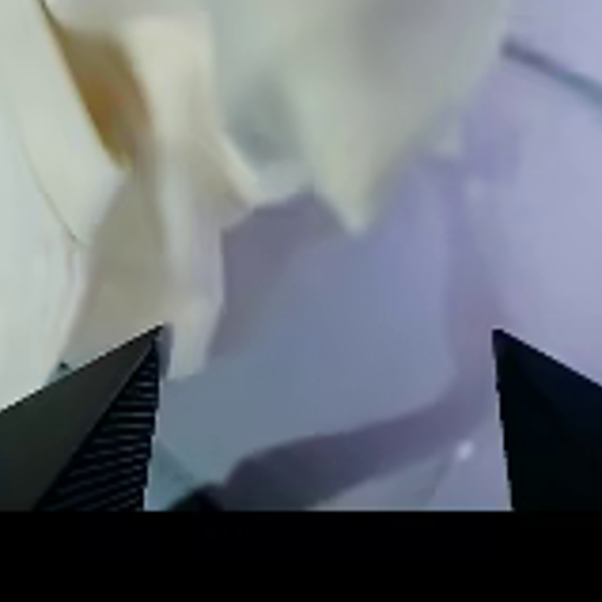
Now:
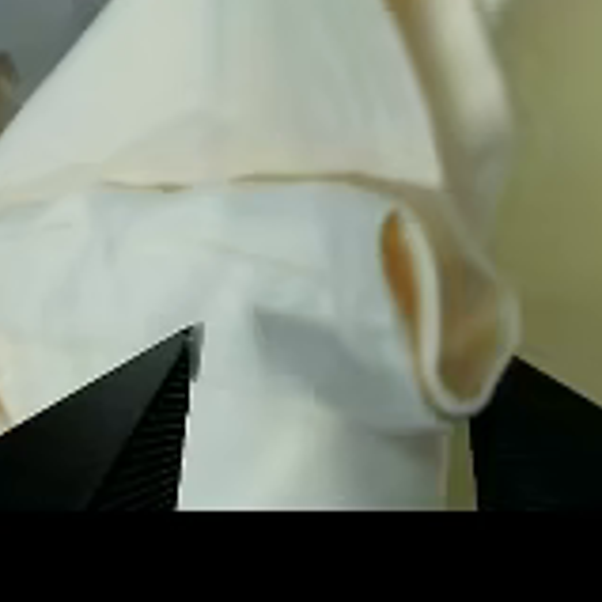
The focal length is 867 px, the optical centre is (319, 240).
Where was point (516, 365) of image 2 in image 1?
on the gripper
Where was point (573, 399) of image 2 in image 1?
on the gripper
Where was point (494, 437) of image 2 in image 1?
on the gripper
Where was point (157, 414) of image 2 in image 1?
on the gripper
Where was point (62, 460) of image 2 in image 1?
on the gripper
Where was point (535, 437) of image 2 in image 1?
on the gripper
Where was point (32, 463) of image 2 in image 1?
on the gripper
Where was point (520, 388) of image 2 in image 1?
on the gripper
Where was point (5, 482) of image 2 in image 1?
on the gripper
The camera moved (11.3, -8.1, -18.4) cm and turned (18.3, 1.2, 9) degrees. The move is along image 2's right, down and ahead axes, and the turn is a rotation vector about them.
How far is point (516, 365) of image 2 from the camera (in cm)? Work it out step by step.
In image 1: it moves with the camera, so can't triangulate
Depth ≈ 14.9 cm
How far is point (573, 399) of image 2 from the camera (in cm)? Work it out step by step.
In image 1: it moves with the camera, so can't triangulate
Depth ≈ 13.5 cm
